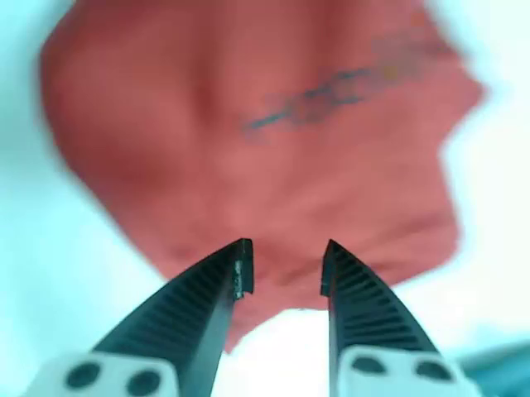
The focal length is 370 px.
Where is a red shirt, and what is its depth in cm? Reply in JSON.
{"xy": [248, 141], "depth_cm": 17.6}
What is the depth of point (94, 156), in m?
0.178
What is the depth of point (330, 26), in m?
0.158
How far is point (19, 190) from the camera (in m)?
0.183
